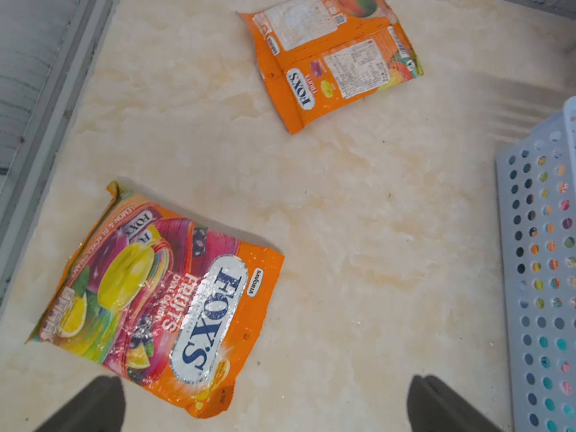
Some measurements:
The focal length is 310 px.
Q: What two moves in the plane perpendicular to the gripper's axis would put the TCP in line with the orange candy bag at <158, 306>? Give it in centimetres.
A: 7.6 cm to the left, 8.5 cm down
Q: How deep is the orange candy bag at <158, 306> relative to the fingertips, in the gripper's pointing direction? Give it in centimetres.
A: approximately 11.9 cm
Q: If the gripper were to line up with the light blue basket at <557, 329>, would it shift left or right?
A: right
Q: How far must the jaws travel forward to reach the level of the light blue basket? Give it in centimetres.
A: approximately 11.1 cm
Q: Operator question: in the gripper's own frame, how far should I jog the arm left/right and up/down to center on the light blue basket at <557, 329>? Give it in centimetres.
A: 23.4 cm to the right, 9.9 cm down
